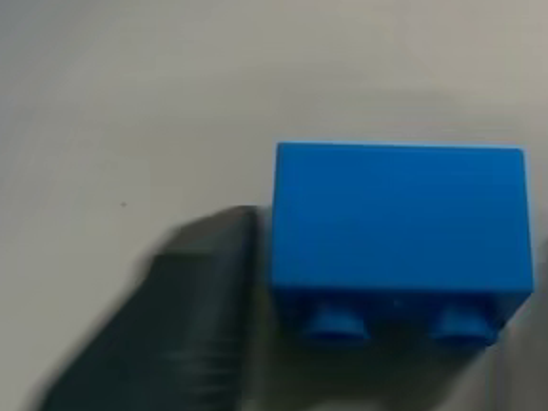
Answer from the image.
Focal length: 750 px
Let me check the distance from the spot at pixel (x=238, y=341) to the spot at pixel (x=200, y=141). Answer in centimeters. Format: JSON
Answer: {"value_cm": 3.4}
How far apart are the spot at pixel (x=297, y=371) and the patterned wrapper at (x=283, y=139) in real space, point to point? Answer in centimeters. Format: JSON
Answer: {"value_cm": null}
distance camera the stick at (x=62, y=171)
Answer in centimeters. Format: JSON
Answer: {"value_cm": null}
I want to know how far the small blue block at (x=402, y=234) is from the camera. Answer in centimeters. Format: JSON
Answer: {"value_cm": 8.5}
